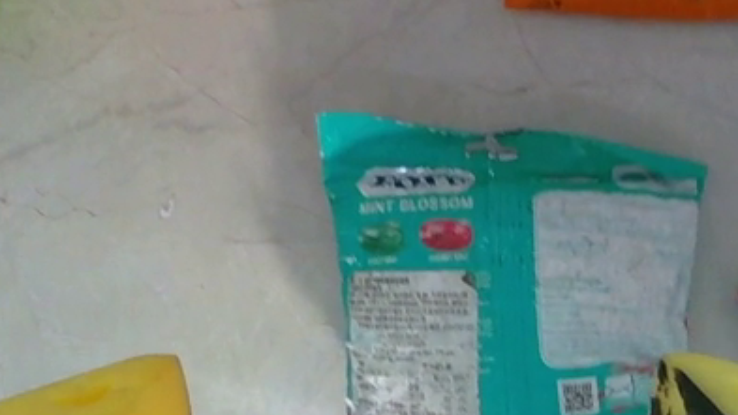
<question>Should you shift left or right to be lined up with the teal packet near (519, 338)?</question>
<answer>Right.</answer>
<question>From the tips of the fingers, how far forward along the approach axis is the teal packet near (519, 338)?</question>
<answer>109 mm.</answer>
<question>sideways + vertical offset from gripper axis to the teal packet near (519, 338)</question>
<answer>33 mm right; 92 mm down.</answer>
